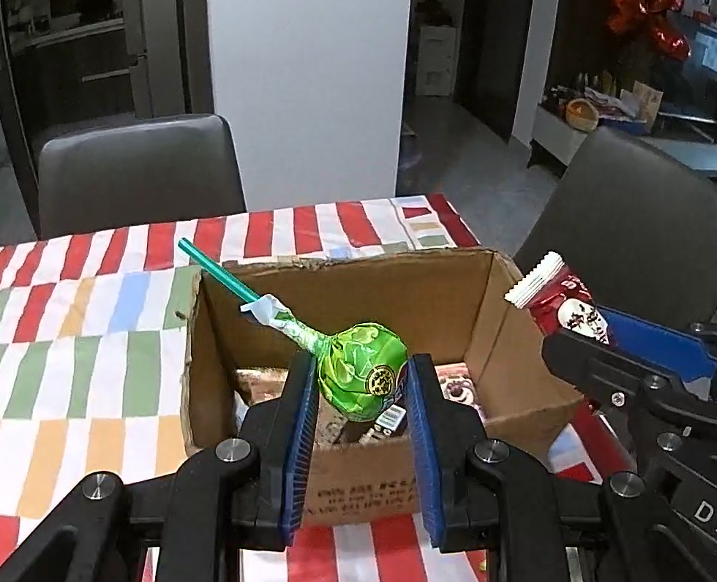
The surface at column 2, row 65 farther than the open cardboard box at column 484, row 297 by? Tell me briefly.
Approximately 24.1 inches.
Camera-to-green-wrapped lollipop at column 363, row 368 range? Use a full sentence.
The green-wrapped lollipop at column 363, row 368 sits about 4.5 inches away.
Can you tell how far the surface at column 457, row 18 is from the camera? Tell me briefly.
It's roughly 116.8 inches from the lens.
